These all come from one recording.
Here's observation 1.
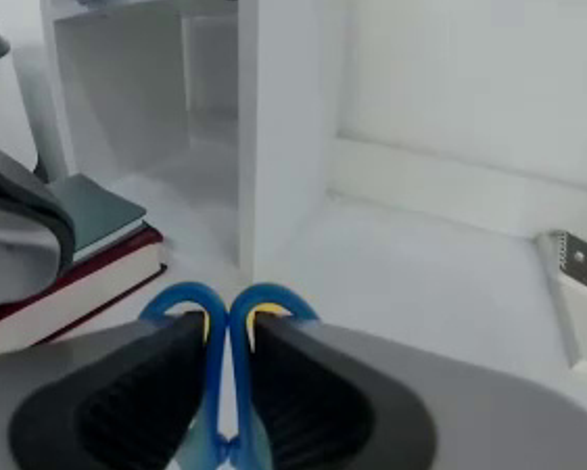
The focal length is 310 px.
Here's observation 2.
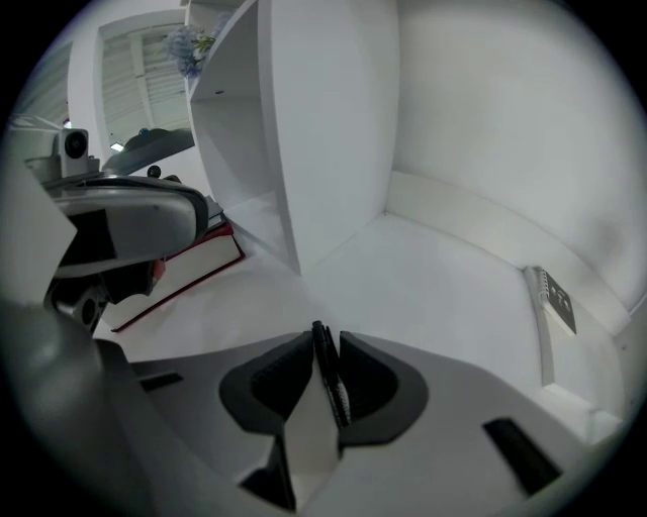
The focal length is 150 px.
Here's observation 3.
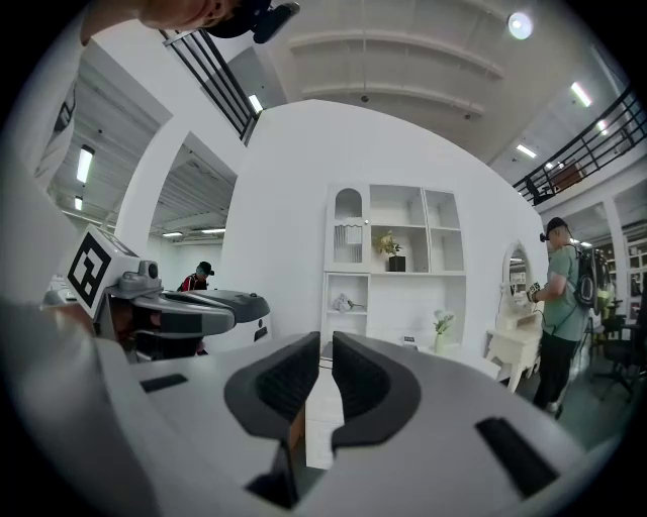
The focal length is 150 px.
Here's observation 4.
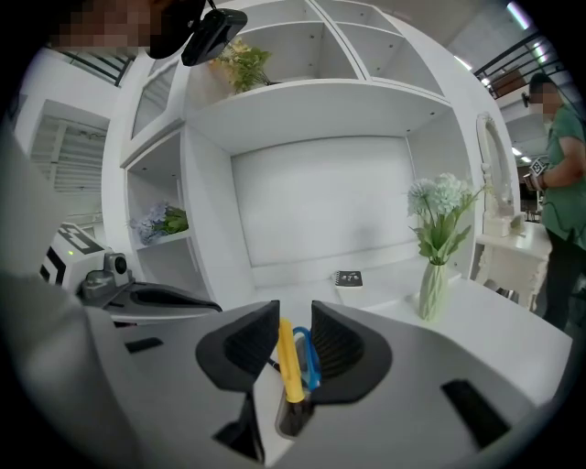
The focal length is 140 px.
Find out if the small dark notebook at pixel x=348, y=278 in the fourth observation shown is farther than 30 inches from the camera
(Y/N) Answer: N
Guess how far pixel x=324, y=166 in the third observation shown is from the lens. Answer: 54.4 inches
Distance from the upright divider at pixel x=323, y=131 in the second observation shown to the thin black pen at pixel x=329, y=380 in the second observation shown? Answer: 7.5 inches
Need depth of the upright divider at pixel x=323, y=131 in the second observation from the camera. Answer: 4.0 inches
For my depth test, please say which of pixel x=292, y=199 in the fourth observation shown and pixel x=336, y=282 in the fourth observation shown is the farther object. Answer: Pixel x=292, y=199 in the fourth observation shown
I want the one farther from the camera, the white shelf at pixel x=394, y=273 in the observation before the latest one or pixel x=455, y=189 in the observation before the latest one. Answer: Pixel x=455, y=189 in the observation before the latest one
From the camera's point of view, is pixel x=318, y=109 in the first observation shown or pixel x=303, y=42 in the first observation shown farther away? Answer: Pixel x=318, y=109 in the first observation shown
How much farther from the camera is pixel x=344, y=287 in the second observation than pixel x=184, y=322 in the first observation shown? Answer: 1.8 inches
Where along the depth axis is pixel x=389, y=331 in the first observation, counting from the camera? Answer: 10.8 inches
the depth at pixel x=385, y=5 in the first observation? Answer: 12.6 inches
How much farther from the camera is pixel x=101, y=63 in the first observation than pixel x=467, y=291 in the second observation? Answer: 6.9 inches
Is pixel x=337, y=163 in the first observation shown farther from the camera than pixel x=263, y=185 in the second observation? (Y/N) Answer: Y
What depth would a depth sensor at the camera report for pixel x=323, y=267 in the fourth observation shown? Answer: 19.3 inches
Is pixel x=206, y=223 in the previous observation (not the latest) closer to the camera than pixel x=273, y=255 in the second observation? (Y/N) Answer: N
